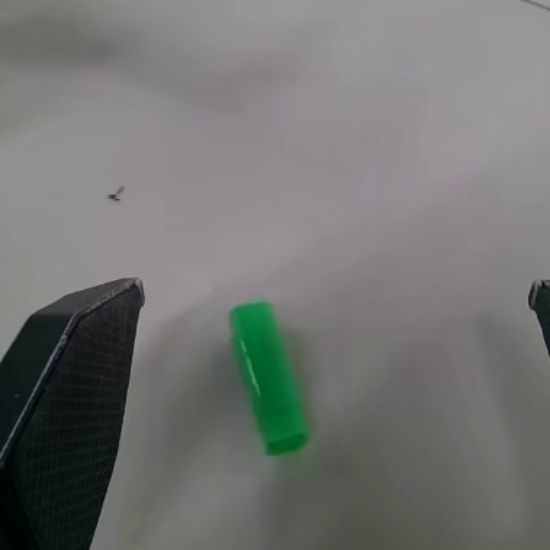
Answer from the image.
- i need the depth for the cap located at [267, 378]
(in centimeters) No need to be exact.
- 12 cm
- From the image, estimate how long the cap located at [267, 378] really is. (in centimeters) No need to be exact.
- 3 cm
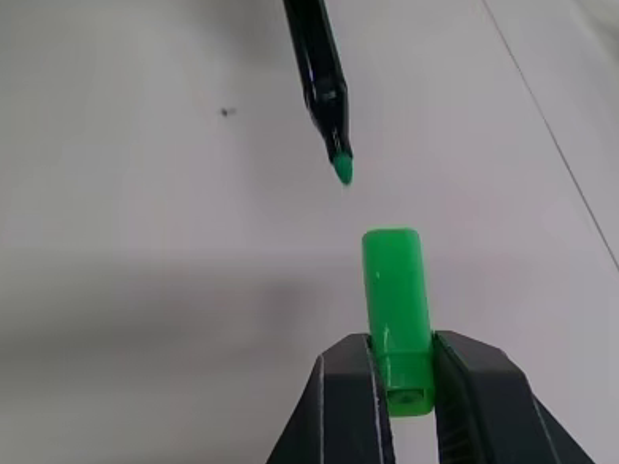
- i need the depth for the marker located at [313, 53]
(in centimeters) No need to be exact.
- 18 cm
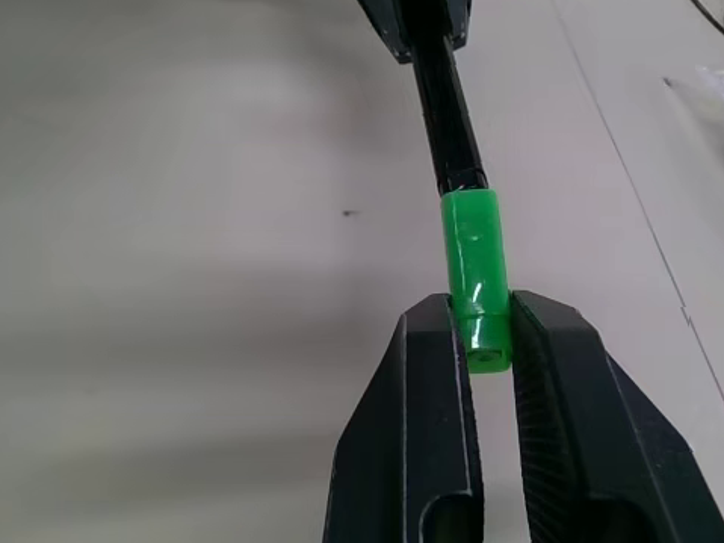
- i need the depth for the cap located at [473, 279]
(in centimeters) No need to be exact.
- 10 cm
